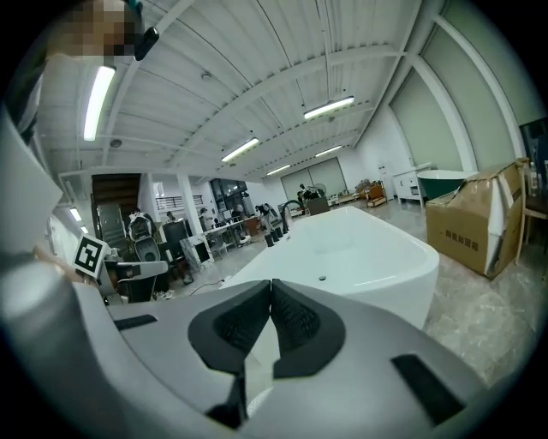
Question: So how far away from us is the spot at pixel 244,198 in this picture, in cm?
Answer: 516.5

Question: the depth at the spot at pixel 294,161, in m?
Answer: 5.046

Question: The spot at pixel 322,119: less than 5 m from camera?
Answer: yes

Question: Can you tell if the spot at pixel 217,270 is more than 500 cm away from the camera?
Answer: no

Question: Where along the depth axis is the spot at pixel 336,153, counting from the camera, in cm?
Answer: 458.6

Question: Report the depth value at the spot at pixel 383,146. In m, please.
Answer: 3.001

